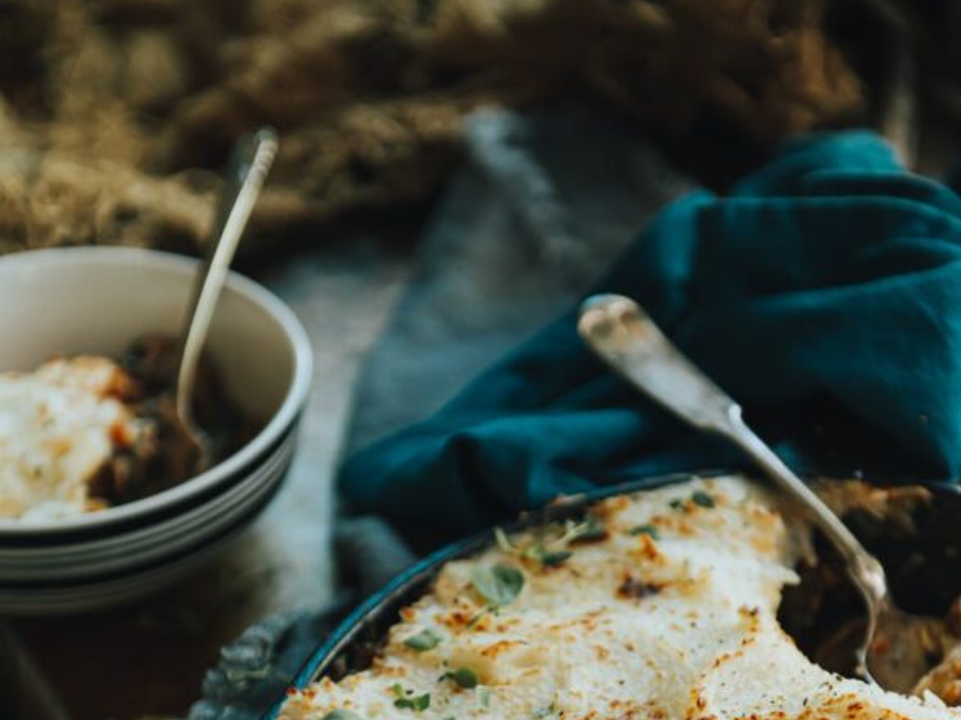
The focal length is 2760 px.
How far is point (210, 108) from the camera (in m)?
1.121
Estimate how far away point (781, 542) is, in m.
0.841
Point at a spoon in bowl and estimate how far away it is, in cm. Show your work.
Location: (722, 418)
Edges: (600, 297), (924, 668)
Span in the image = √((924 - 600)² + (668 - 297)²) = 493 px
Real span ≈ 15.7 cm
Distance from the camera = focal length · real span / span in the image = 2760 · 15.7 / 493 = 87.9 cm
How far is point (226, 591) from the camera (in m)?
0.943
